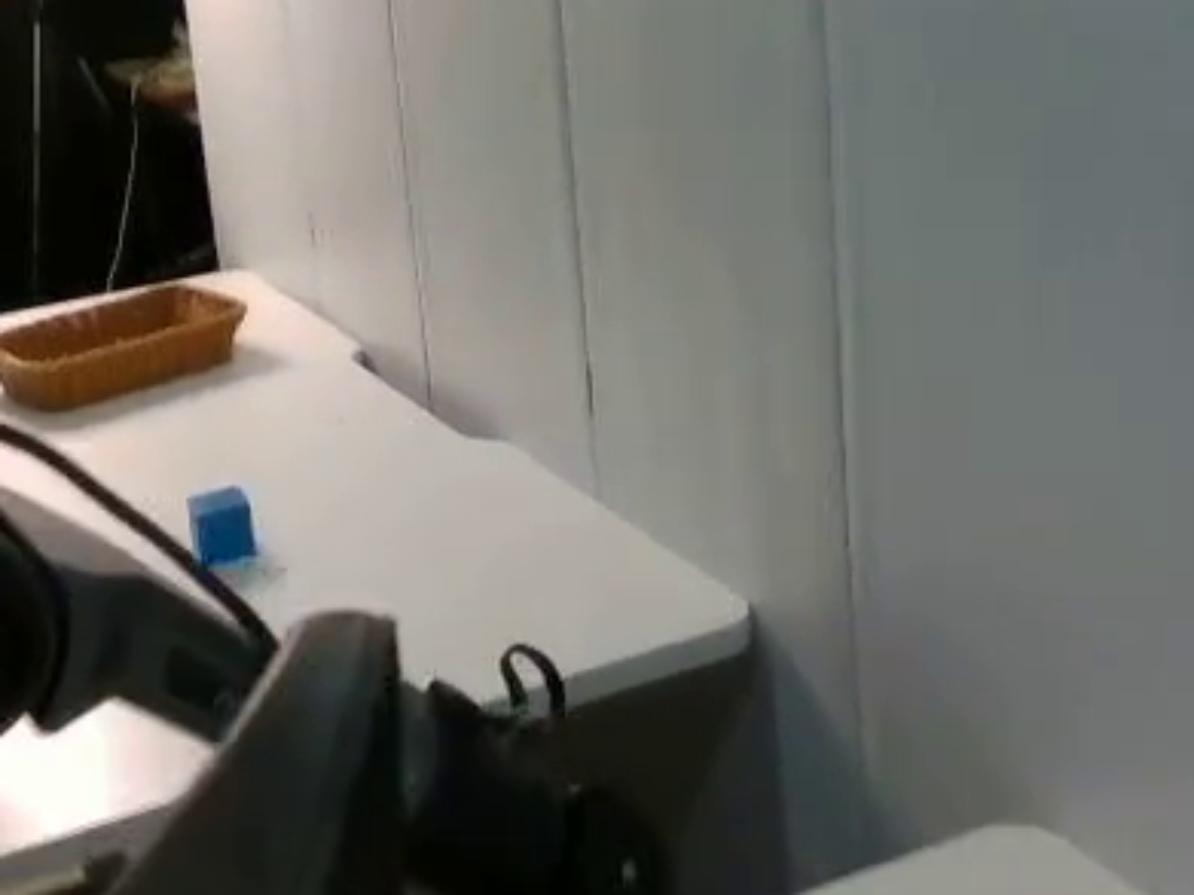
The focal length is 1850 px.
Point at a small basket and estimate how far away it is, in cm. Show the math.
Pixel: (154, 334)
Opposite edges: (1, 380), (247, 308)
Size in the image = √((247 − 1)² + (380 − 308)²) = 256 px
Real size ≈ 30.2 cm
Distance from the camera = focal length × real size / size in the image = 1850 × 30.2 / 256 = 218.2 cm
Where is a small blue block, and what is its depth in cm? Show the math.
Pixel: (221, 514)
Opposite edges: (215, 489), (228, 564)
Size in the image = √((228 − 215)² + (564 − 489)²) = 76 px
Real size ≈ 6.8 cm
Distance from the camera = focal length × real size / size in the image = 1850 × 6.8 / 76 = 165.5 cm
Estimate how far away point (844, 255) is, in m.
1.21
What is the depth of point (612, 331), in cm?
157.2
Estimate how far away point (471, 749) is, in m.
0.56
